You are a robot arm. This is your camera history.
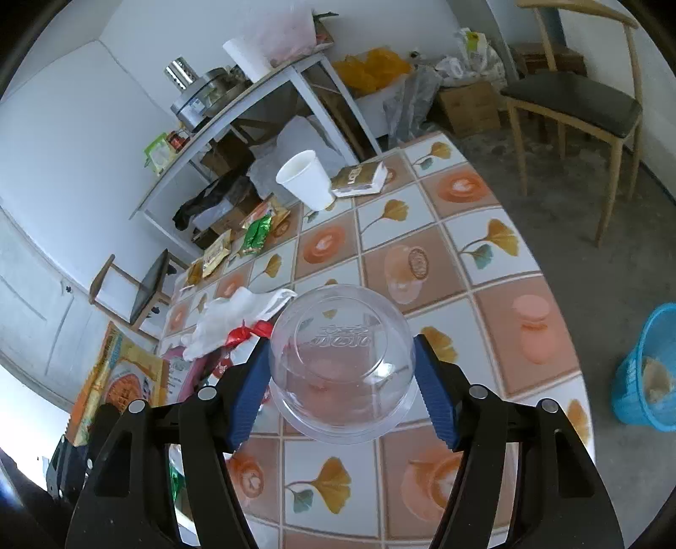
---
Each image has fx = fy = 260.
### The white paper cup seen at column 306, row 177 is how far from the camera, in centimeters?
35.6 centimetres

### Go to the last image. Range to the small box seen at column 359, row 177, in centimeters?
35.8 centimetres

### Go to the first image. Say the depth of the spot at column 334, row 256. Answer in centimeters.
32.8 centimetres

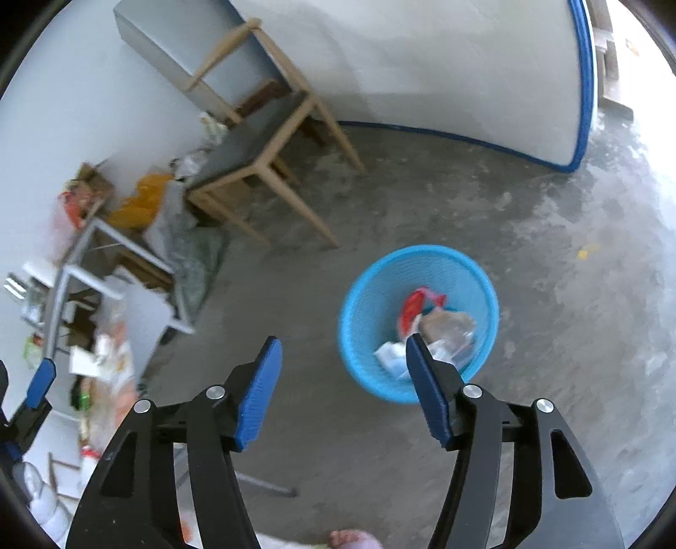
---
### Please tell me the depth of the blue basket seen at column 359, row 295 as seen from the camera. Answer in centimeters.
44.3 centimetres

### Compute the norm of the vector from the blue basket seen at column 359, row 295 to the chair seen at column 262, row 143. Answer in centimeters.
41.8 centimetres

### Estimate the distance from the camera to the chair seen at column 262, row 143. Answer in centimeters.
53.0 centimetres

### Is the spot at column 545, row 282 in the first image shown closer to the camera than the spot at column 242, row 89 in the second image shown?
yes

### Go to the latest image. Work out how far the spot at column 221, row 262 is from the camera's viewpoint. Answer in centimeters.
116.5 centimetres

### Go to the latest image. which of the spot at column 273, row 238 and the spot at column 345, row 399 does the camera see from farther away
the spot at column 273, row 238

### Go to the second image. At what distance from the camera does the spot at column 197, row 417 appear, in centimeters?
6.1 centimetres

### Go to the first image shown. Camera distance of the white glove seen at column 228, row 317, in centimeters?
29.5 centimetres

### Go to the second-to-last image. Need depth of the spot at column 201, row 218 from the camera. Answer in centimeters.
125.0 centimetres

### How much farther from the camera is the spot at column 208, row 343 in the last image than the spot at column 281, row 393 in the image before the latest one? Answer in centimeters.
85.0 centimetres

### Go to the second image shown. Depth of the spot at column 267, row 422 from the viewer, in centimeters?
67.4 centimetres

